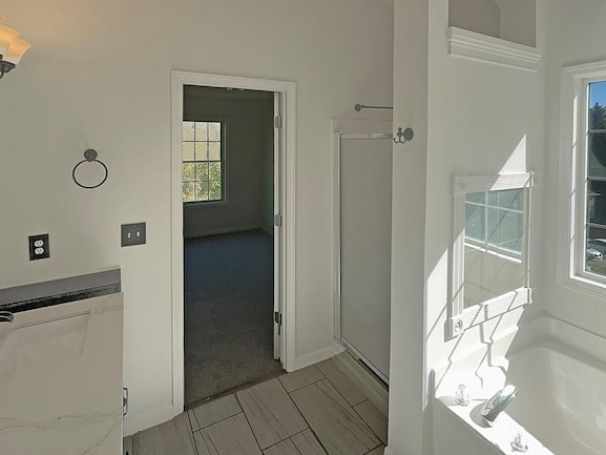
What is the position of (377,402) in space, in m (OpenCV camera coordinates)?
(0.48, 1.13, 2.52)

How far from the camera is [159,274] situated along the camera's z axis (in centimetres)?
231

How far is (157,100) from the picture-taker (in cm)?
218

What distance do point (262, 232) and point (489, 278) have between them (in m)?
5.61

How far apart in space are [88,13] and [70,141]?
2.11 feet

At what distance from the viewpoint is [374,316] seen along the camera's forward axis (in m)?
2.68

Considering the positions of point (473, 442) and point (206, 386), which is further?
point (206, 386)

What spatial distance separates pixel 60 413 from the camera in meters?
1.02

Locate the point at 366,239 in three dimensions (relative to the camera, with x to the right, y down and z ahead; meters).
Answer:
(0.45, 0.08, 2.73)

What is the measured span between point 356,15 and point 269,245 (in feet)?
14.0

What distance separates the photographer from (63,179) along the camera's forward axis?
1979 mm

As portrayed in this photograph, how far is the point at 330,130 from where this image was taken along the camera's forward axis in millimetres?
2829

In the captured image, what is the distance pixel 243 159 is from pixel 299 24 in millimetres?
4694

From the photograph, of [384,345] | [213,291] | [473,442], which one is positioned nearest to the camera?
[473,442]

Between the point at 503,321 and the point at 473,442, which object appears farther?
the point at 503,321

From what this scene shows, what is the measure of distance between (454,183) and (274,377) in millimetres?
1885

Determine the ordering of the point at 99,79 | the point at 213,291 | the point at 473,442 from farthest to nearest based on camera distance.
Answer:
1. the point at 213,291
2. the point at 99,79
3. the point at 473,442

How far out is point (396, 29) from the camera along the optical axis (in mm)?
1791

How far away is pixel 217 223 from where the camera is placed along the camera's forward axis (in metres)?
7.19

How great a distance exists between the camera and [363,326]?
2791mm

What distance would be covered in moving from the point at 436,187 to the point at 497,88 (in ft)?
2.28

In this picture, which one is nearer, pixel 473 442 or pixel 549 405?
pixel 473 442

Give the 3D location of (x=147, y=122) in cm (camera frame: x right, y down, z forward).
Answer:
(-85, -58, 216)
